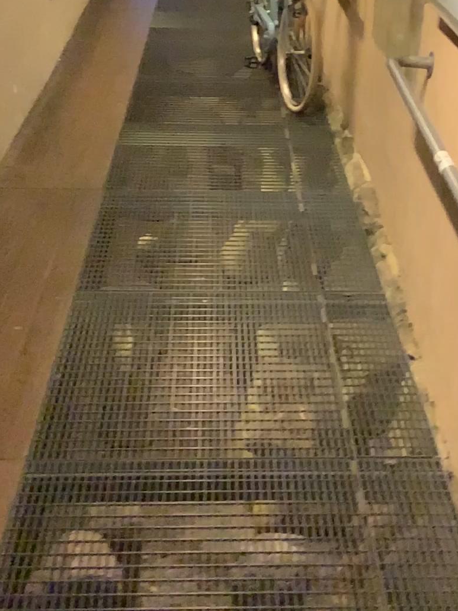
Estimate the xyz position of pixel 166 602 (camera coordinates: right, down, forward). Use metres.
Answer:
(-0.15, 0.70, 2.32)

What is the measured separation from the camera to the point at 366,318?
139 inches

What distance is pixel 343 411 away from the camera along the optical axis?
299 cm

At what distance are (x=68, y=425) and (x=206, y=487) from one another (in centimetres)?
49

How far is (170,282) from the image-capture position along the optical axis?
12.1 feet

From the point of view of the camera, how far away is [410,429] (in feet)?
9.64

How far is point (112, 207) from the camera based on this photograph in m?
4.30

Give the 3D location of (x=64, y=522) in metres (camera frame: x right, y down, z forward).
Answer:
(-0.43, 0.57, 2.56)

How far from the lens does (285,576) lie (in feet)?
7.97

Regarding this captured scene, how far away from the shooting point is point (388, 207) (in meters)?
4.02

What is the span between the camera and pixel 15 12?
189 inches

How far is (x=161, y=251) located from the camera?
3.91m

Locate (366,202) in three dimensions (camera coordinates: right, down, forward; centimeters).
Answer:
(65, -48, 442)
